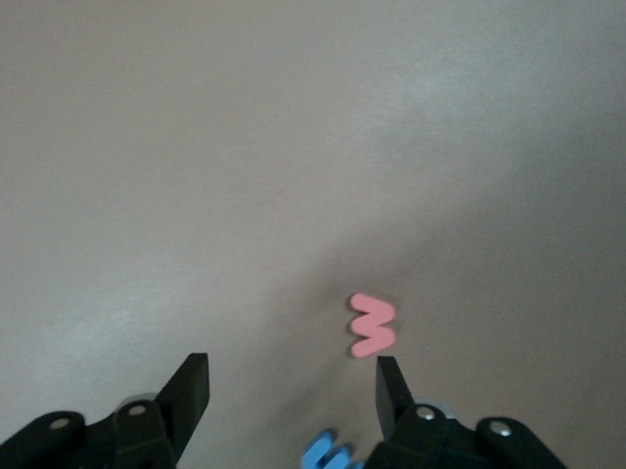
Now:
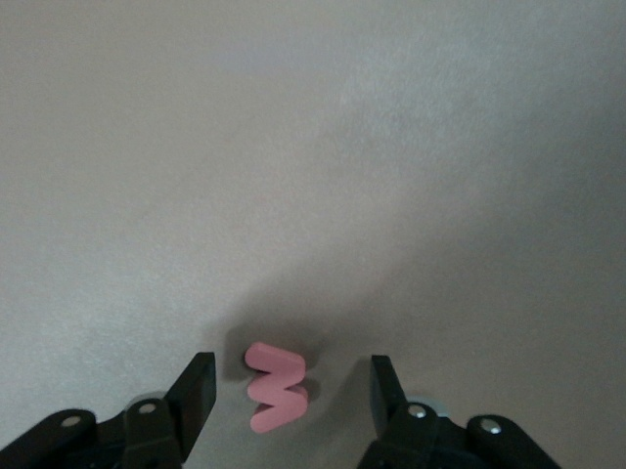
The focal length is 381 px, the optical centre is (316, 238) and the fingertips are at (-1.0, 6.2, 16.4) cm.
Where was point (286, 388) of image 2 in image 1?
[379, 325]
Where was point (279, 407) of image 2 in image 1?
[374, 338]
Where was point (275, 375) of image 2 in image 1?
[372, 315]
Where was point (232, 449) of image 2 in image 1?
[334, 372]
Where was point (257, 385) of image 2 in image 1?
[358, 322]
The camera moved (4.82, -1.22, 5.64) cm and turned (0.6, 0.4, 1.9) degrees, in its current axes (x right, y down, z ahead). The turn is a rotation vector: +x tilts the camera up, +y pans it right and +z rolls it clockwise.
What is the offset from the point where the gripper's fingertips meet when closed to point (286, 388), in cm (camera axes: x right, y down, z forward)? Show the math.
Same point in image 1: (379, 325)
Lens distortion: small
With the camera's turn undone = (379, 325) rotated by (-0.6, -0.4, -1.9) degrees = (379, 327)
Parallax in x = 379 − 286 = 93 px
Pixels from centre = 379 − 316 = 63 px
Depth = (focal length × move right − pixels from centre × move ahead) / parallax = (381 × 4.82 − 63 × 5.64) / 93 = (1836.42 − 355.32) / 93 = 1481.1 / 93 = 15.9 cm
Right of the camera = (x − centre x) × depth / focal length = (286 − 316) × 15.9 / 381 = -1.3 cm
Down from the camera = (y − centre y) × depth / focal length = (388 − 238) × 15.9 / 381 = 6.3 cm
Offset = (right, down, depth) − fingertips = (-1.3, 6.3, 15.9) − (-1.0, 6.2, 16.4) = (-0.3, 0.1, -0.5) cm
Between the fingers? yes
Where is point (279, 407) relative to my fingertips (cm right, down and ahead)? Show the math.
Same point in image 1: (374, 338)
Lens distortion: small
With the camera's turn undone = (374, 338) rotated by (-0.6, -0.4, -1.9) degrees = (375, 340)
Parallax in x = 375 − 279 = 96 px
Pixels from centre = 375 − 316 = 59 px
Depth = (focal length × move right − pixels from centre × move ahead) / parallax = (381 × 4.82 − 59 × 5.64) / 96 = (1836.42 − 332.76) / 96 = 1503.66 / 96 = 15.7 cm
Right of the camera = (x − centre x) × depth / focal length = (279 − 316) × 15.7 / 381 = -1.5 cm
Down from the camera = (y − centre y) × depth / focal length = (407 − 238) × 15.7 / 381 = 7.0 cm
Offset = (right, down, depth) − fingertips = (-1.5, 7.0, 15.7) − (-1.0, 6.2, 16.4) = (-0.5, 0.8, -0.7) cm
Between the fingers? yes
